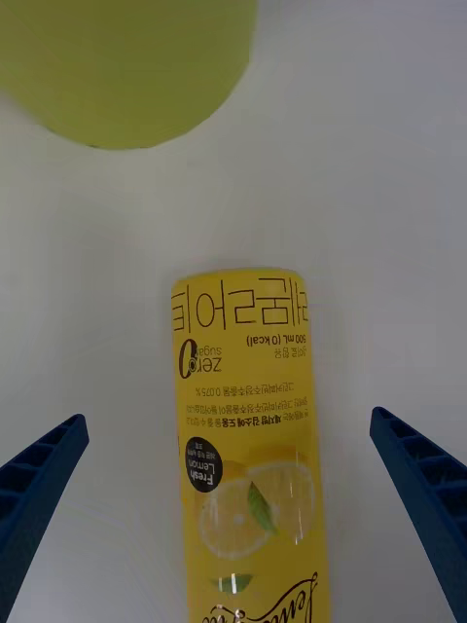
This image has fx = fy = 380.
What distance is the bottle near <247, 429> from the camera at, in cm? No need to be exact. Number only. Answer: 15
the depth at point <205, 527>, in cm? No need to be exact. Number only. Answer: 15
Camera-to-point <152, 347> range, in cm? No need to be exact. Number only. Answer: 21
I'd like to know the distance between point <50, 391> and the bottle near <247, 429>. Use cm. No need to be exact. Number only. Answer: 12
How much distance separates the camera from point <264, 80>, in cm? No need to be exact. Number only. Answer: 23
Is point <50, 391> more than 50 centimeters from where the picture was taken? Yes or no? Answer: No
